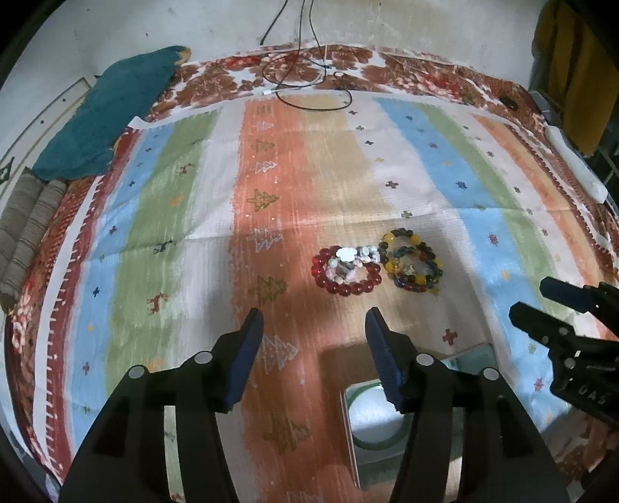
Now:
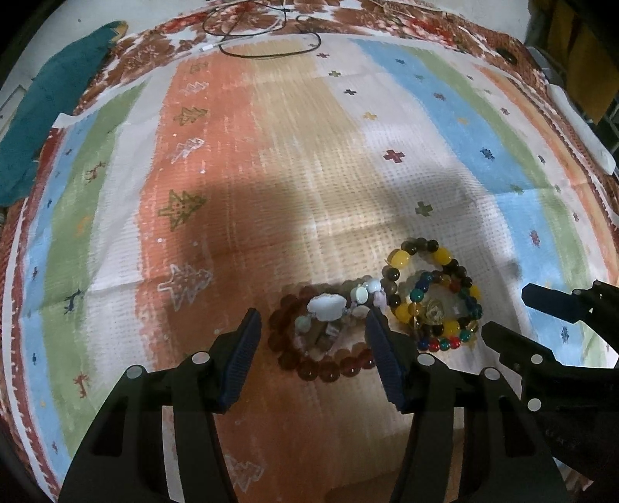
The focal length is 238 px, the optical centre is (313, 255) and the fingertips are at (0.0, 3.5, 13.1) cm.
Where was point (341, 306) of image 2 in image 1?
[354, 253]
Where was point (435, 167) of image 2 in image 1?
[417, 192]
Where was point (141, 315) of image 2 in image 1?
[232, 252]
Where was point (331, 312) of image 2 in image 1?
[348, 256]
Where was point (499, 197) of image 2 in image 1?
[461, 210]
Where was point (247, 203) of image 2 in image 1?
[304, 202]
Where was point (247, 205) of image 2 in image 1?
[304, 203]
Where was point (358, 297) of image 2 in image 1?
[363, 252]
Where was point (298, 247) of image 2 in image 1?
[331, 227]
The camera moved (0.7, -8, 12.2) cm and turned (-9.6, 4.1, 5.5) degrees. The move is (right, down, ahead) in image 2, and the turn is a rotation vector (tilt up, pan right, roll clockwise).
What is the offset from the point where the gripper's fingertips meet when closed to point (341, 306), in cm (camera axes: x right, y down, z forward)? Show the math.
Same point in image 1: (354, 253)
Lens distortion: small
With the camera's turn undone = (354, 253) rotated by (9.6, -4.1, -5.5) degrees = (335, 210)
Parallax in y = 210 - 306 = -96 px
Pixels from centre = 210 - 255 = -45 px
Depth = (focal length × move down - pixels from centre × move ahead) / parallax = (238 × (-8) - (-45) × 12.2) / (-96) = (-1904 - (-549)) / (-96) = -1355 / (-96) = 14.1 cm
Right of the camera = (x - centre x) × depth / focal length = (341 - 313) × 14.1 / 238 = 1.7 cm
Down from the camera = (y - centre y) × depth / focal length = (306 - 255) × 14.1 / 238 = 3.0 cm
Offset = (right, down, depth) - fingertips = (1.7, 3.0, 14.1) - (0.0, 3.5, 13.1) = (1.7, -0.5, 1.0) cm
Between the fingers? maybe
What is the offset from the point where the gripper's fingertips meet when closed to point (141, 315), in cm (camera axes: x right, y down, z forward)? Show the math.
Same point in image 1: (232, 252)
Lens distortion: too large to triangulate
Estimated depth ≈ 13.6 cm
Right of the camera ≈ -12.5 cm
Down from the camera ≈ 4.3 cm
Offset = (right, down, depth) - fingertips = (-12.5, 4.3, 13.6) - (0.0, 3.5, 13.1) = (-12.5, 0.8, 0.5) cm
Between the fingers? no
